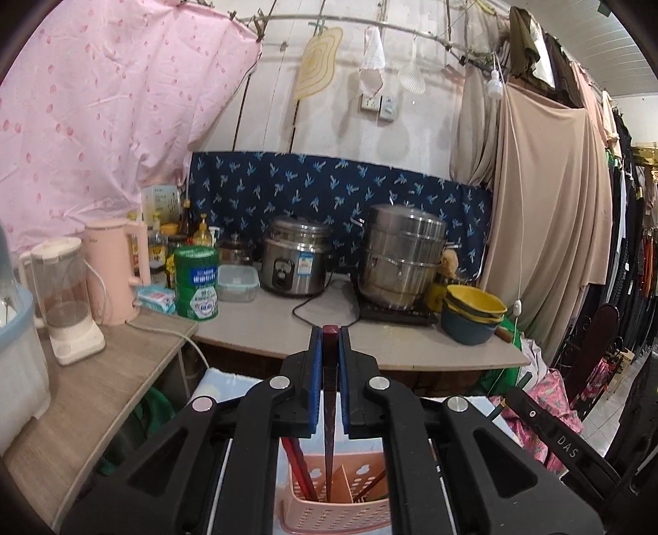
Which of the two, point 154,336 or point 472,282, is further from the camera?
Answer:
point 472,282
How far is point 456,191 from me, looking through this camera? I need it in inches.
Answer:
40.9
depth of point 445,117
I need it in inches.
Answer:
41.5
How much is the distance from point 154,336 to point 517,230? I need it in inches.
Answer:
54.4
